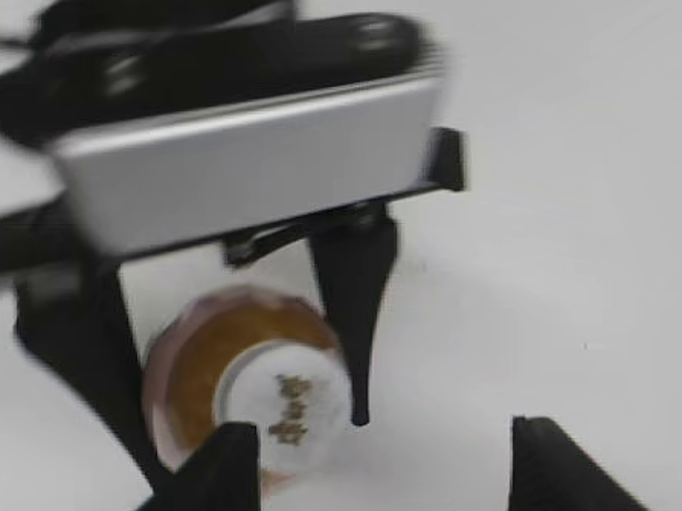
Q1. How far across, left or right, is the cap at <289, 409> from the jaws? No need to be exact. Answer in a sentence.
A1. The TCP must translate sideways to align with the cap at <289, 409>, by 23 millimeters to the left.

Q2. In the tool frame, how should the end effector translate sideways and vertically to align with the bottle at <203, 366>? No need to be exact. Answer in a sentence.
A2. Aligning the claw with the bottle at <203, 366> in the gripper frame takes 51 millimeters to the left and 27 millimeters down.

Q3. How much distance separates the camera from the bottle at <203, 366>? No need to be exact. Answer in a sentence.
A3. From the viewpoint of this photo, the bottle at <203, 366> is 214 millimeters away.

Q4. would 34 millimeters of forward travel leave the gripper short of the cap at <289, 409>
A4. Yes

